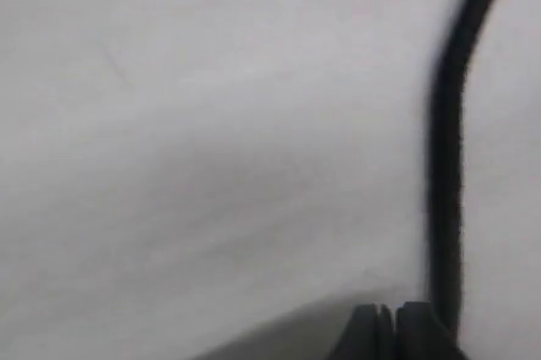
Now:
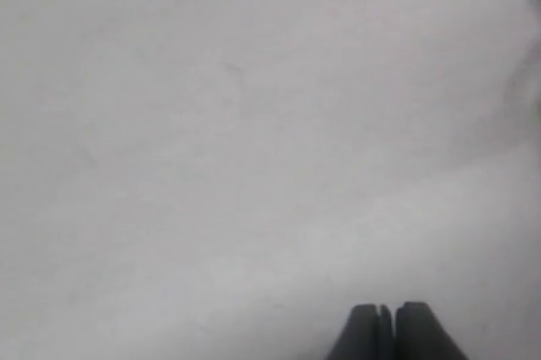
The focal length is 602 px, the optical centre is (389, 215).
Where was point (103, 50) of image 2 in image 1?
out of view
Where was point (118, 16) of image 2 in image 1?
out of view
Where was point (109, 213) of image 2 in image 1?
[150, 163]
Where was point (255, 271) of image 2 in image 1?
[347, 243]
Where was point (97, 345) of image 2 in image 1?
[150, 341]
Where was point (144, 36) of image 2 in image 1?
out of view
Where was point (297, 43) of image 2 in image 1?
out of view
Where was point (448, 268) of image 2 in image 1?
out of view
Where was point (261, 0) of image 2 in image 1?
out of view
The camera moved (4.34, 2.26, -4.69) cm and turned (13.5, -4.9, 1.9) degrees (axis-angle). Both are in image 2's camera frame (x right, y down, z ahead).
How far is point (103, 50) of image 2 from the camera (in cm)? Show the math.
Match in image 1: out of view, so can't triangulate
Depth ≈ 19.9 cm
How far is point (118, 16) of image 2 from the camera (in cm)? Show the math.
Match in image 1: out of view, so can't triangulate
Depth ≈ 20.4 cm
